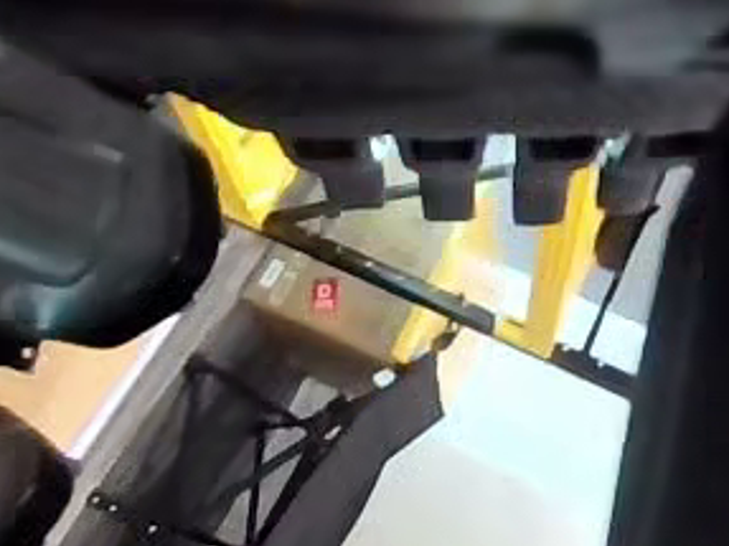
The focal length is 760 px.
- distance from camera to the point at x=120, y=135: 391 millimeters
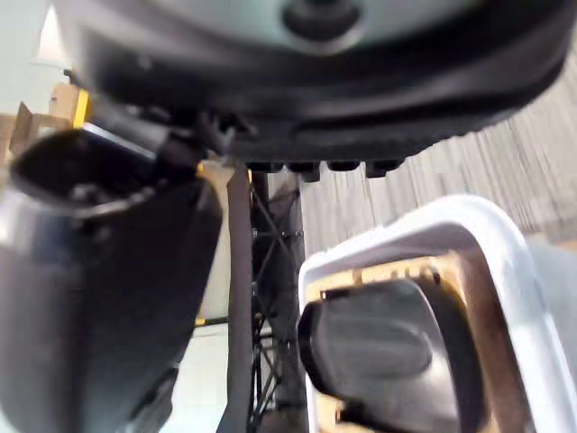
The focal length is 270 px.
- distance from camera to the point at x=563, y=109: 572 millimeters
